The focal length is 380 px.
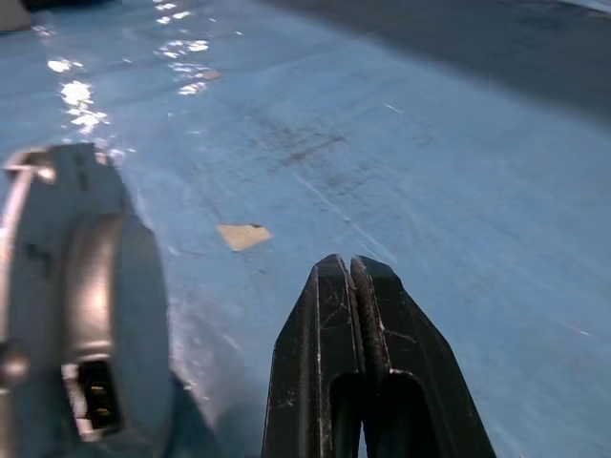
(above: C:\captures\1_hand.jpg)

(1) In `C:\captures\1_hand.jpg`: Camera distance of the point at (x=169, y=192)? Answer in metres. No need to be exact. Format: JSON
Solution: {"answer_m": 0.26}
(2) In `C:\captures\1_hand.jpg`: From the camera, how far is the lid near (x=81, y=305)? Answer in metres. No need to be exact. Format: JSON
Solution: {"answer_m": 0.08}
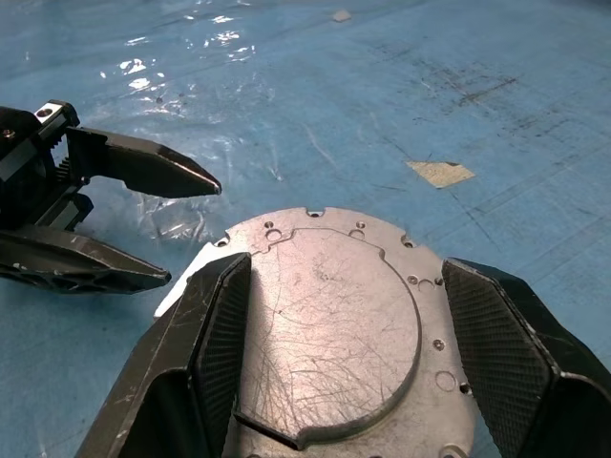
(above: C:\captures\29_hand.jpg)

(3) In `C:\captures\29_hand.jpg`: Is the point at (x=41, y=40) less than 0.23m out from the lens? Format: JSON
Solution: {"answer": false}
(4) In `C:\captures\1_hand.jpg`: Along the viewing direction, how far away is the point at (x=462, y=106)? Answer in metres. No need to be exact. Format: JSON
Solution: {"answer_m": 0.30}
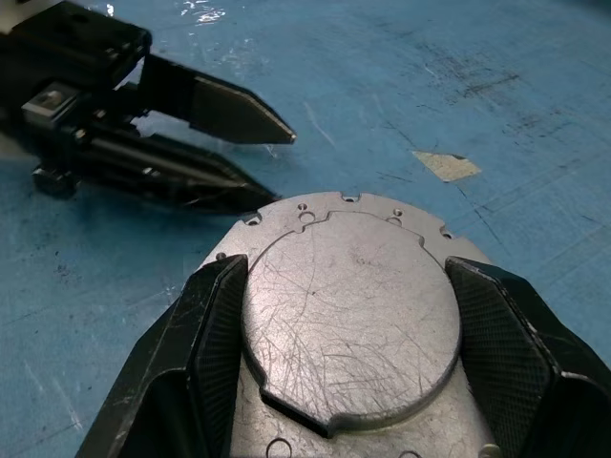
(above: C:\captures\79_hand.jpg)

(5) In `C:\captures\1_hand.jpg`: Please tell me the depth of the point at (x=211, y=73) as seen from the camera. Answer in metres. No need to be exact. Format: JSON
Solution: {"answer_m": 0.39}
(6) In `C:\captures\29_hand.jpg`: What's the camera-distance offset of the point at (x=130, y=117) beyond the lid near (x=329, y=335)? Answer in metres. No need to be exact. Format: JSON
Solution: {"answer_m": 0.19}
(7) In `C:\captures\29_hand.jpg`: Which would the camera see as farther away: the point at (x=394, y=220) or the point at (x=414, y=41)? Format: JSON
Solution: {"answer": "point at (x=414, y=41)"}
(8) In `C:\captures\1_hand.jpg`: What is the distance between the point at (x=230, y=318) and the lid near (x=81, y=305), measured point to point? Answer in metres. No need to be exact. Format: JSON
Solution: {"answer_m": 0.12}
